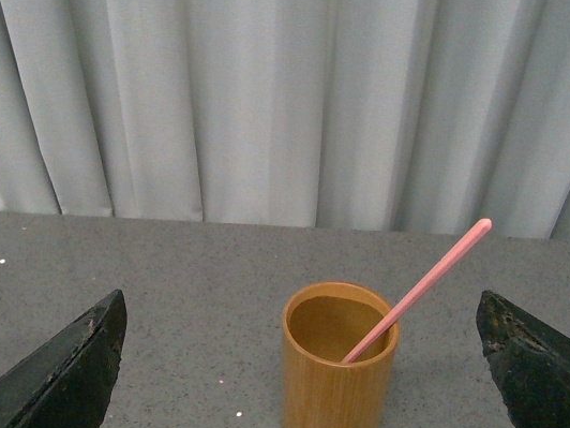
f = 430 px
Relative to the gripper, where exactly is the tan wooden holder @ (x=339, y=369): left/right, above/below, ahead/behind?
1) 4 cm left, 16 cm down, 11 cm forward 2) 4 cm left, 16 cm up, 11 cm forward 3) 4 cm right, 16 cm up, 11 cm forward 4) 4 cm right, 16 cm down, 11 cm forward
4
